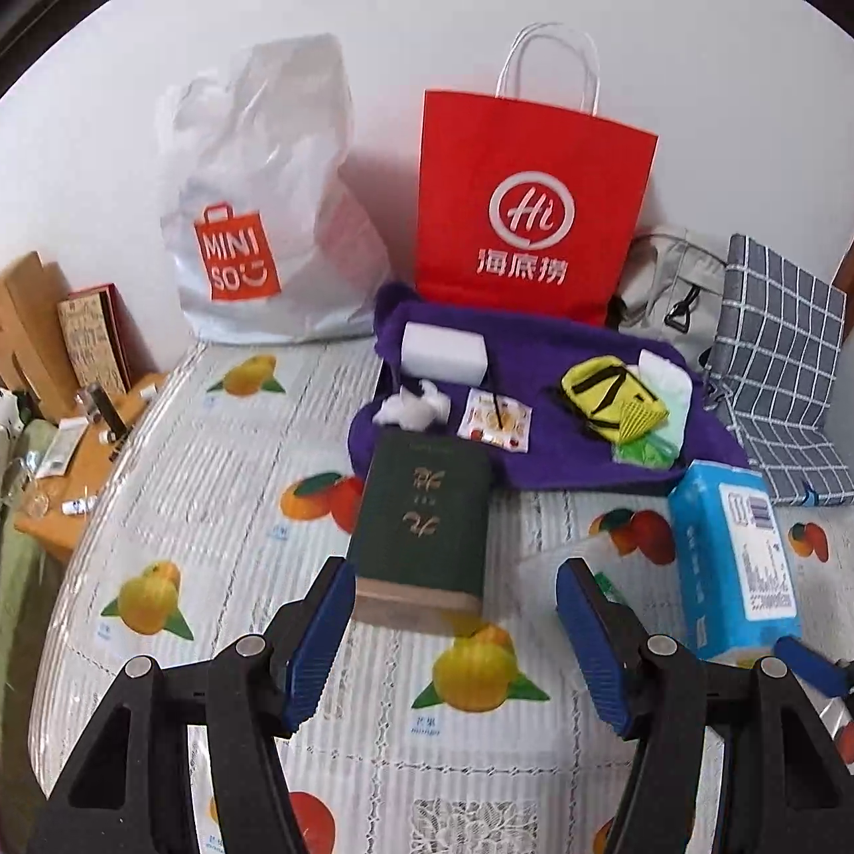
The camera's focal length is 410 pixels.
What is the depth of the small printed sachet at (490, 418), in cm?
37.3
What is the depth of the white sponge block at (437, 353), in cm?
38.7
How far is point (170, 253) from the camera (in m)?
0.319
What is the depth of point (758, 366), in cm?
37.9
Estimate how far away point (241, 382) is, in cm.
37.1
